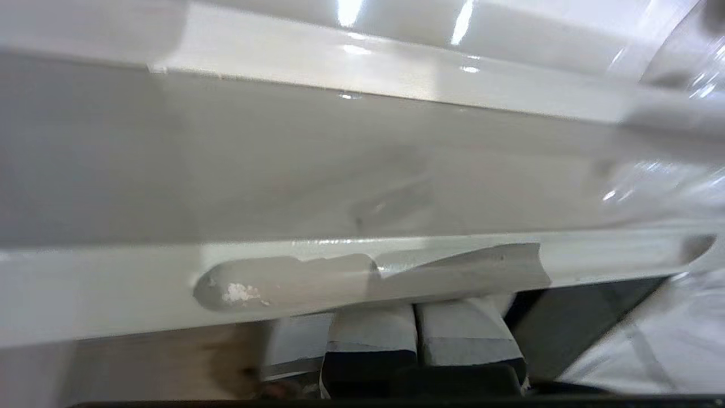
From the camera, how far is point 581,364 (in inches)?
39.94

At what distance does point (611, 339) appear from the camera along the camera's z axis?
941 mm

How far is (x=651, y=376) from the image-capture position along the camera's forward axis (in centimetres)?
87.0

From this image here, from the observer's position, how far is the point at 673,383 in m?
0.833

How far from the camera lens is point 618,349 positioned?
92.7 centimetres

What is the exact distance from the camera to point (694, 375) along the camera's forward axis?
2.615 feet

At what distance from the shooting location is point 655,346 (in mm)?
856

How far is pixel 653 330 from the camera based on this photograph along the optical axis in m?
0.855

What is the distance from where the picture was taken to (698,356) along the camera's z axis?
78.8 cm
